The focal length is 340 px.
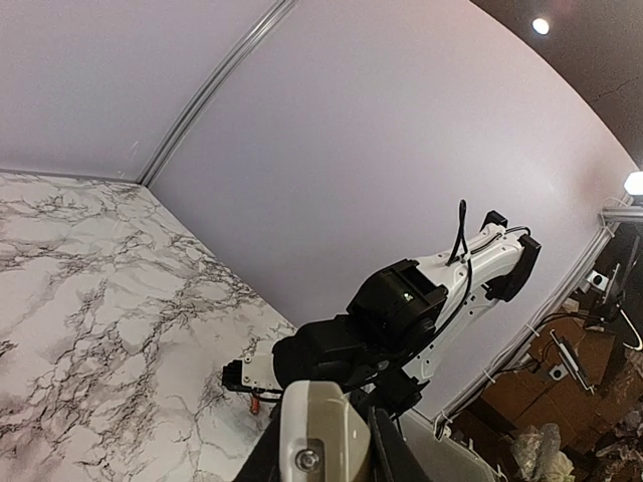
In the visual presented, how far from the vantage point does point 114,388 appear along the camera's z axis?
0.292 m

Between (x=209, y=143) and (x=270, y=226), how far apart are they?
27.5 cm

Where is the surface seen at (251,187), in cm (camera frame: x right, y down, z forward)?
(-18.4, -14.7, 79.8)

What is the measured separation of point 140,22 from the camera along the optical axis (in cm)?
46.4

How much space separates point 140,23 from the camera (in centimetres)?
46.6

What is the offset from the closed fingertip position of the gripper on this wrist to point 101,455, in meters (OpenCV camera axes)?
(-0.204, 0.133, 0.125)

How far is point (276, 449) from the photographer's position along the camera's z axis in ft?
0.225

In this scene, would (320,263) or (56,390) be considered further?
(320,263)

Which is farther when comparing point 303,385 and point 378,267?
point 378,267

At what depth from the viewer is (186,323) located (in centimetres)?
48.8

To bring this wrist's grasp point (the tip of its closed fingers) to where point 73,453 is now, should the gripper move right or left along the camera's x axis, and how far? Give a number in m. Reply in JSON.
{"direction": "left", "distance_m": 0.221}

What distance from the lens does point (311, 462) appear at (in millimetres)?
60

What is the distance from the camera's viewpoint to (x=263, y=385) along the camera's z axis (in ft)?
1.178

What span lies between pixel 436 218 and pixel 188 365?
59.3cm

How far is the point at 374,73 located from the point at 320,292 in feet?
1.776

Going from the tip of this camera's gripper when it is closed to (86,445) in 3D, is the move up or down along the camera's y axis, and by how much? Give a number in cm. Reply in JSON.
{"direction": "down", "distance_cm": 12.4}

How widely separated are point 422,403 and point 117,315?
0.732 meters

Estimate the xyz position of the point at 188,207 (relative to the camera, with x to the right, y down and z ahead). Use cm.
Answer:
(-36.0, -10.5, 82.2)

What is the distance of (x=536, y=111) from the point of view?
2.254 ft

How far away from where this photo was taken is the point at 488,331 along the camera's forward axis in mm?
753

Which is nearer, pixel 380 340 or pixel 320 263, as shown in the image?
pixel 380 340

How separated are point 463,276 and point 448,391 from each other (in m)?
0.558

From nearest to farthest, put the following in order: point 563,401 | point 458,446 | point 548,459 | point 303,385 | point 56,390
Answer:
1. point 303,385
2. point 56,390
3. point 458,446
4. point 548,459
5. point 563,401

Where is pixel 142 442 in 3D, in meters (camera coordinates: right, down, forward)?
(-0.184, 0.193, 0.264)

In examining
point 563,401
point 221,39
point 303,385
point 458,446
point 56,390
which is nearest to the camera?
point 303,385

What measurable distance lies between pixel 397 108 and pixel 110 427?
0.791 meters

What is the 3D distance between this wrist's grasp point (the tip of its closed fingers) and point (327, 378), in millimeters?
214
